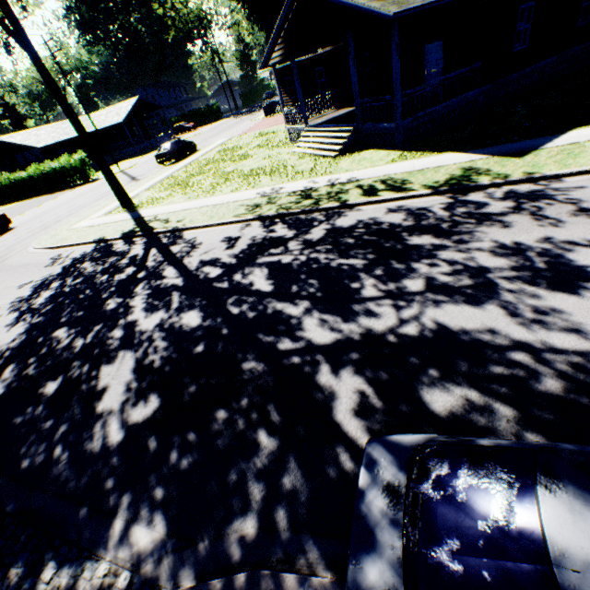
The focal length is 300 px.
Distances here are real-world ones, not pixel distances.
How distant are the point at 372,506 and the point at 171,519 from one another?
8.96 feet

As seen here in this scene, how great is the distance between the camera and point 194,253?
9.79 meters

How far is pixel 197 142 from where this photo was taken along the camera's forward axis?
3653 cm

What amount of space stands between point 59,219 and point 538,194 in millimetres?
25986

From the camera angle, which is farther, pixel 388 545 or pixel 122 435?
pixel 122 435

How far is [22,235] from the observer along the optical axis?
63.5 feet

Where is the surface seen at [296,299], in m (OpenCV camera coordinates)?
(0.03, 0.09, 6.40)

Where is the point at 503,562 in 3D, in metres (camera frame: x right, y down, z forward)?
(1.15, 1.48, 1.63)

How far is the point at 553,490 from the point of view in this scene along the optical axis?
1.73 meters

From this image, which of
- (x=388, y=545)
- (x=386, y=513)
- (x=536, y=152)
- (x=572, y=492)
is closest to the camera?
(x=572, y=492)

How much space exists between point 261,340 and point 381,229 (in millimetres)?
4554

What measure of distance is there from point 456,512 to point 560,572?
52cm

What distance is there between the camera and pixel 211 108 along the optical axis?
56.4 meters

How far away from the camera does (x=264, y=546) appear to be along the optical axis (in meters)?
3.15

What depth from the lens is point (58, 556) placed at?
3.58 m

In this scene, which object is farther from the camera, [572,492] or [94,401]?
[94,401]

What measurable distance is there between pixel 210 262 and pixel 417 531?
817 cm

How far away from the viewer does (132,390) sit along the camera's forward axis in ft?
18.0

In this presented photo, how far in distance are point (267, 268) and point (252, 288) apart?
83 cm

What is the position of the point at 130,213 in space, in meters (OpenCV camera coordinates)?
(-8.99, -4.46, 16.11)

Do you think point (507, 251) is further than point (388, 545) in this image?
Yes

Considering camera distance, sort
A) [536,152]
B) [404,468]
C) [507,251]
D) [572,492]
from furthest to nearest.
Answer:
[536,152] > [507,251] > [404,468] > [572,492]

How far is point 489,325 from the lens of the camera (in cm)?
462
